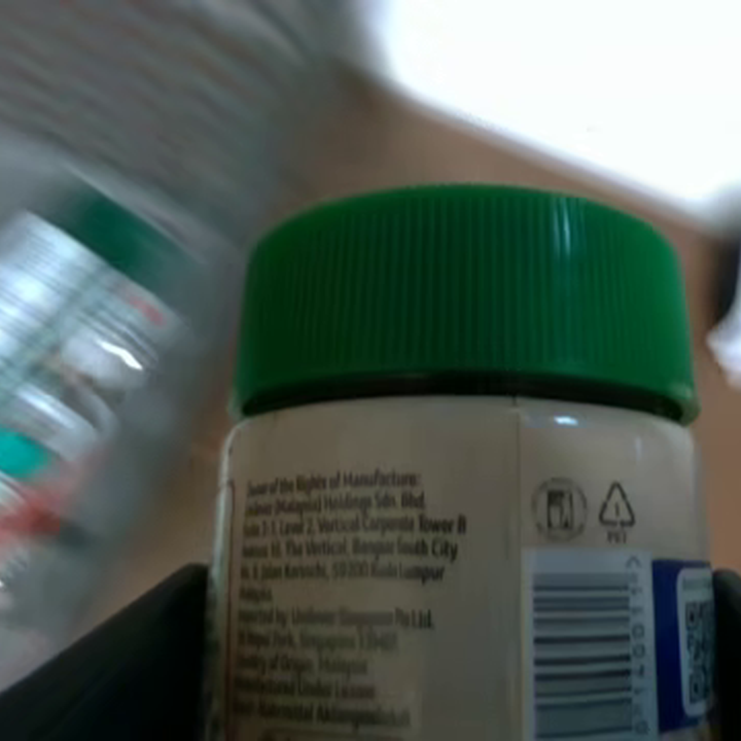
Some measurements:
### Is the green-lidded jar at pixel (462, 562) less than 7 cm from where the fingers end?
yes

